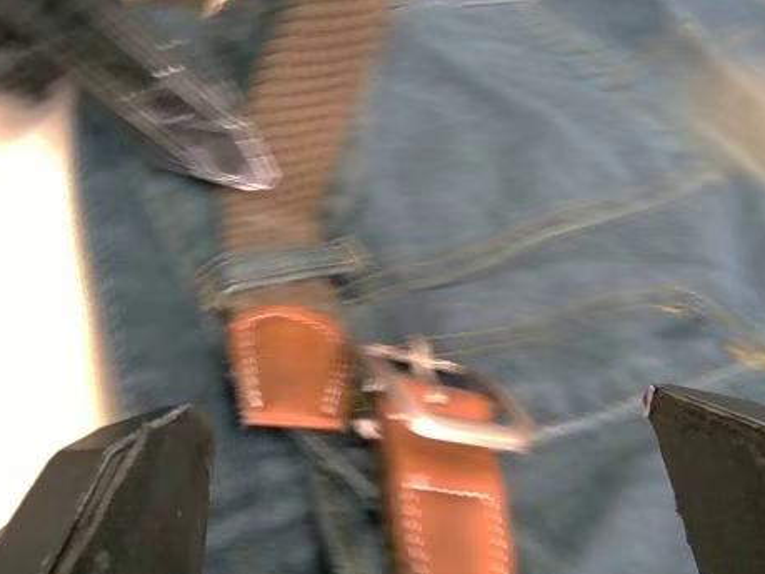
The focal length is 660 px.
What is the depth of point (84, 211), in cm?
19.6
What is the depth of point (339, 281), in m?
0.206
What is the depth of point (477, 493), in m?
0.158
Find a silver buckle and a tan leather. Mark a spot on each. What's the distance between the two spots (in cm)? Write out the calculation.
Silver buckle: pixel (505, 436), depth ≈ 16.8 cm
Tan leather: pixel (287, 347), depth ≈ 17.2 cm
Gap in the image plane ≈ 6.1 cm
Depth gap = 17.2 - 16.8 = 0.4 cm
Total distance = sqrt(gap in the image plane^2 + depth gap^2) = sqrt(6.1^2 + 0.4^2) = 6.1 cm
